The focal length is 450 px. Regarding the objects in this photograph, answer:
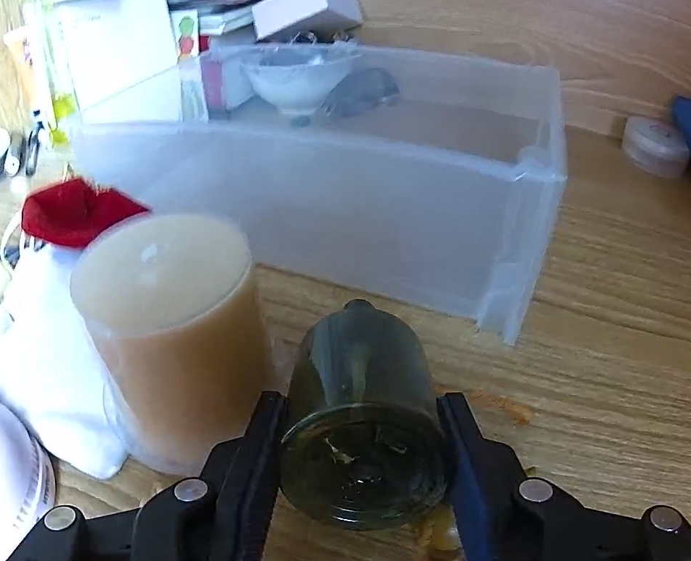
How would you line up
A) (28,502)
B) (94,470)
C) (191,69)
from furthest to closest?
(191,69) > (94,470) > (28,502)

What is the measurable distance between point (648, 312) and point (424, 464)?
6.38 inches

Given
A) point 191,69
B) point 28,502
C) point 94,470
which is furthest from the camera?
point 191,69

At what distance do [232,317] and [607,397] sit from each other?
0.143 meters

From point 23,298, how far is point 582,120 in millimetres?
433

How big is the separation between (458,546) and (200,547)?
8.3 centimetres

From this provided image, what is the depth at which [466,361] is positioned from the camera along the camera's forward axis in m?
0.169

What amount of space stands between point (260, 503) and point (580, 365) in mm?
142

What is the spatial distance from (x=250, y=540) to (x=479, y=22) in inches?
16.00

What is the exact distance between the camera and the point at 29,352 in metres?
0.133

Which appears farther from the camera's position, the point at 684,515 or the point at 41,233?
the point at 41,233

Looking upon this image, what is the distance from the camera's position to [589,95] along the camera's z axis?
13.15 inches

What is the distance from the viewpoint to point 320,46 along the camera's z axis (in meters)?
0.281

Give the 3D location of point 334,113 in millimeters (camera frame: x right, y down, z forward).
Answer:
(-9, -128, 327)

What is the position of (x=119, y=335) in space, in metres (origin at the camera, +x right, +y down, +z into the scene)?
(-0.054, 0.013, 0.096)

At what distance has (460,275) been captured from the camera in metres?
0.169

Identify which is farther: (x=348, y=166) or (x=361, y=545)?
(x=348, y=166)

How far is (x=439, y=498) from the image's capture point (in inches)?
3.74

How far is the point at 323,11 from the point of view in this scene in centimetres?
31.5

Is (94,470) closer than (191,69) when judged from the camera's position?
Yes

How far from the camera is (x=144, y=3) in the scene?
29.6cm

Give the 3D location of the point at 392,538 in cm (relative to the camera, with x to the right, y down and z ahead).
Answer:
(1.4, 7.7, 11.8)

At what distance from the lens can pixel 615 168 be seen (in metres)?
0.300
